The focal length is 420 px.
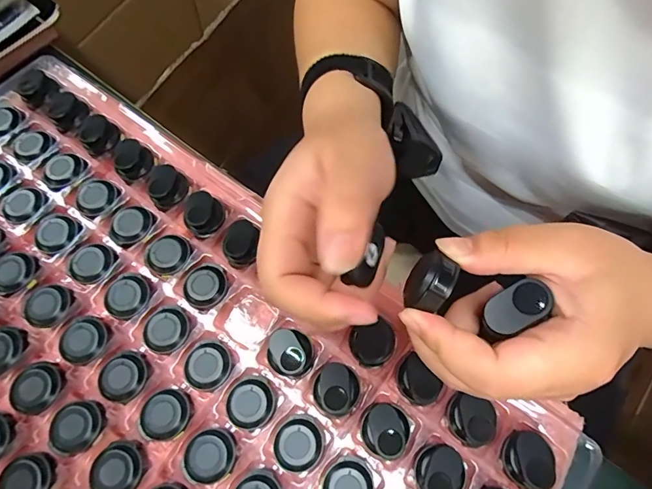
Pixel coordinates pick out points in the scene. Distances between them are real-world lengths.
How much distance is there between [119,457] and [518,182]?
0.314 metres

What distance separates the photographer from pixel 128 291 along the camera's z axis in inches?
11.26

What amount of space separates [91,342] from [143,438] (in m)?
0.070

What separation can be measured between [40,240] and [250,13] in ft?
1.387

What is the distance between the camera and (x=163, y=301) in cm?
28.5

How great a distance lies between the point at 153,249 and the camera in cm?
29.6

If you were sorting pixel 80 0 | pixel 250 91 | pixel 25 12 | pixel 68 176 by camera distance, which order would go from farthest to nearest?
pixel 80 0, pixel 250 91, pixel 25 12, pixel 68 176

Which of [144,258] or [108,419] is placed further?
[144,258]

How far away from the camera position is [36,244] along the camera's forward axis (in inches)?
12.15

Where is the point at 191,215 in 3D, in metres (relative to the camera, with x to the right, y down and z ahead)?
(-0.091, -0.020, 0.294)

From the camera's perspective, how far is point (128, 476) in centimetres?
24.6

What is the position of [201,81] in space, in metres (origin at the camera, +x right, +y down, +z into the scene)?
(-0.165, -0.218, 0.571)

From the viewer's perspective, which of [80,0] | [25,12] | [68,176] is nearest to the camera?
[68,176]

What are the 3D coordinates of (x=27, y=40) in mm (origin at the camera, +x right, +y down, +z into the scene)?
(-266, -184, 397)

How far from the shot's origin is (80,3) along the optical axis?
78.1 centimetres

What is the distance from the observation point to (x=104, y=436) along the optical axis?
0.845ft

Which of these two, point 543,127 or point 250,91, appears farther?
point 250,91

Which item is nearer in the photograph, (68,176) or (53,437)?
(53,437)

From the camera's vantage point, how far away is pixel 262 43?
621mm

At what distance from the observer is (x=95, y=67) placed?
0.876 m

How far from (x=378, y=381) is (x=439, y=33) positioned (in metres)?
0.217

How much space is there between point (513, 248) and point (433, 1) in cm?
16.3
